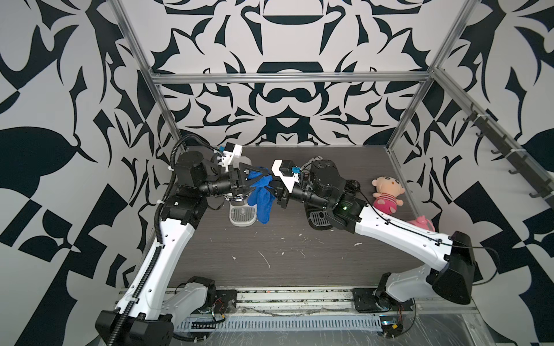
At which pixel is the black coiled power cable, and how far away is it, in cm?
(351, 186), 102.5 cm
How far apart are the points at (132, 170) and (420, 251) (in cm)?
95.9
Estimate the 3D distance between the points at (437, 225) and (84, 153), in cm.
128.6
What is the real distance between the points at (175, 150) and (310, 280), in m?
0.655
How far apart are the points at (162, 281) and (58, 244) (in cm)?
36.7
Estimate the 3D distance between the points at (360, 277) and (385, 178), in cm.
44.1
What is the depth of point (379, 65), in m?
0.922
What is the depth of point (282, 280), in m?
0.800
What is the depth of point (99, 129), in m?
0.685
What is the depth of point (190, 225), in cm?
48.0
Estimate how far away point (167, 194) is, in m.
0.518
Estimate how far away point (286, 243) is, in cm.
88.7
